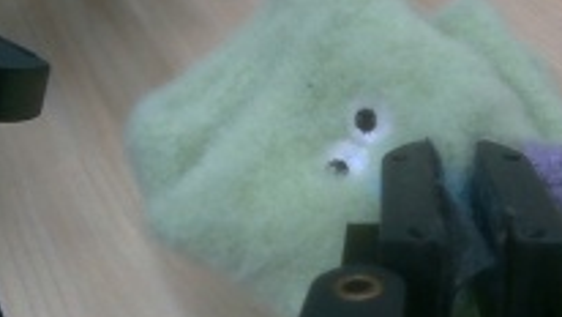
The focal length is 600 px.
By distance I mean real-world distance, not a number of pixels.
The spot at pixel (320,45) and the spot at pixel (560,291) are 0.064 m apart.
When the spot at pixel (366,132) and the spot at pixel (560,291) are compared by distance to the camera, the closer is the spot at pixel (560,291).
The distance from the spot at pixel (235,86) to the spot at pixel (265,200) is 0.028 m.
From the lens, the spot at pixel (320,45) is about 0.112 m away.
The distance from the camera to the spot at pixel (342,181) is 0.099 m.
From where the picture was taken, the spot at pixel (377,132) is about 0.103 m away.
The camera's distance to the spot at pixel (265,200) comes out to 0.099 m.
